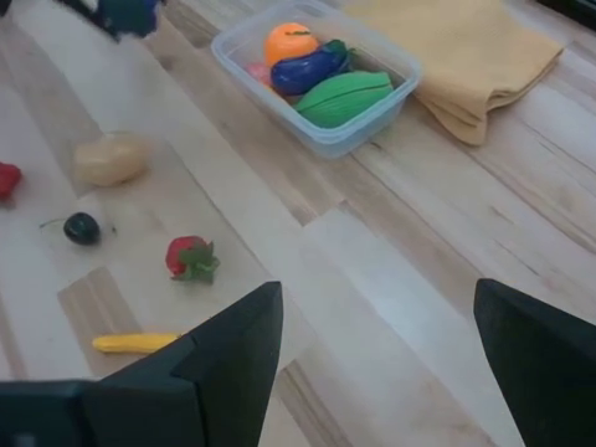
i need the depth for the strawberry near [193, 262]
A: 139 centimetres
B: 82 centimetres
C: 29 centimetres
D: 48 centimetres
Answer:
C
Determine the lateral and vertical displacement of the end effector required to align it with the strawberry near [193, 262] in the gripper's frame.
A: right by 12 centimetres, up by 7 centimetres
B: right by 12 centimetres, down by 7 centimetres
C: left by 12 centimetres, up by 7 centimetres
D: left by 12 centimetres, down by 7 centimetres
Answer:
D
